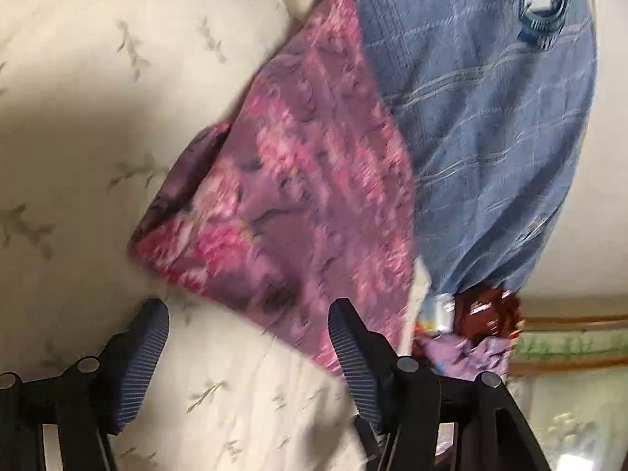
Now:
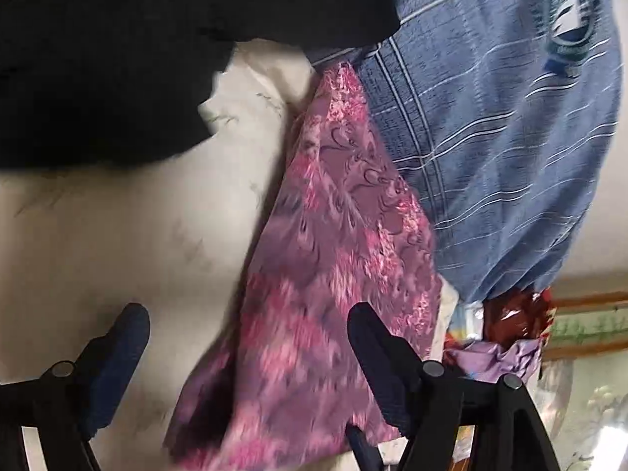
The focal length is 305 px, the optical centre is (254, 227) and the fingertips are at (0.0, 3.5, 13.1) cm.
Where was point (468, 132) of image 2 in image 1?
[447, 80]
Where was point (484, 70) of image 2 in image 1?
[462, 26]
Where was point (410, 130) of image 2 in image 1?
[396, 67]
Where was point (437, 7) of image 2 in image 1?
out of view
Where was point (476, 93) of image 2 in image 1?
[455, 46]
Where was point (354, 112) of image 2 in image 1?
[349, 30]
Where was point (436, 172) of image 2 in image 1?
[418, 116]
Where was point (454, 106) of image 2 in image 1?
[435, 52]
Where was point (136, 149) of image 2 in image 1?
out of view
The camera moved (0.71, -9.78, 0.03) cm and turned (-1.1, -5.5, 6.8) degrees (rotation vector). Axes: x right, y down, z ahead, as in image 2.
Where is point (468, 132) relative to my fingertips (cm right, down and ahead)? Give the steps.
Same point in image 1: (447, 80)
Lens distortion: too large to triangulate
Depth by eye ≈ 22.8 cm
Right of the camera ≈ 20.4 cm
Down from the camera ≈ -9.1 cm
Offset = (right, down, depth) - fingertips = (20.4, -9.1, 22.8) - (0.0, 3.5, 13.1) = (20.4, -12.6, 9.7) cm
Would closing now pinch that exact spot? no
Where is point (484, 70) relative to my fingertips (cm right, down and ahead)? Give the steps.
Same point in image 1: (462, 26)
Lens distortion: too large to triangulate
Depth by eye ≈ 17.1 cm
Right of the camera ≈ 18.9 cm
Down from the camera ≈ -12.9 cm
Offset = (right, down, depth) - fingertips = (18.9, -12.9, 17.1) - (0.0, 3.5, 13.1) = (18.9, -16.4, 4.0) cm
Would closing now pinch that exact spot? no
